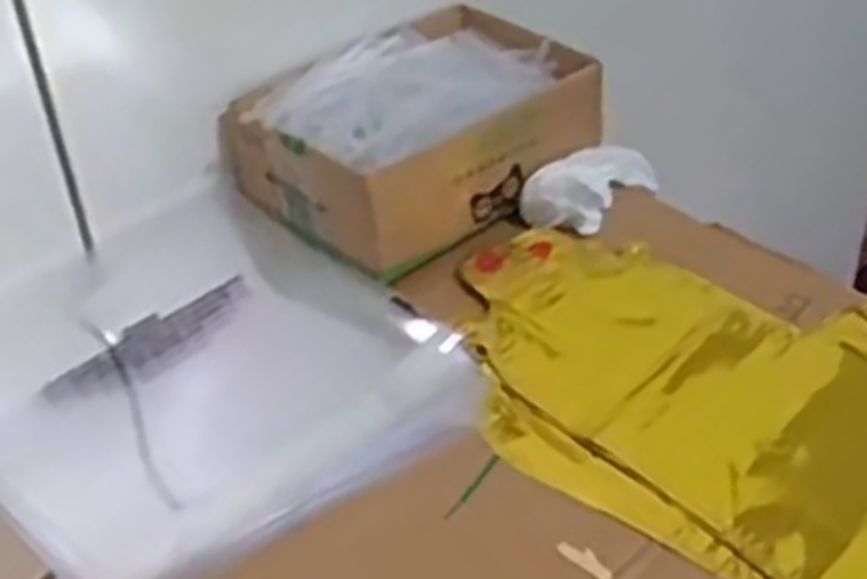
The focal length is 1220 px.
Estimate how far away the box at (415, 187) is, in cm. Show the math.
Edge pixels: (261, 211), (601, 65)
Real span ≈ 21.5 cm
Apparent span = √((601 - 261)² + (211 - 65)²) = 370 px
Distance from the camera = focal length × real span / apparent span = 1220 × 21.5 / 370 = 70.9 cm
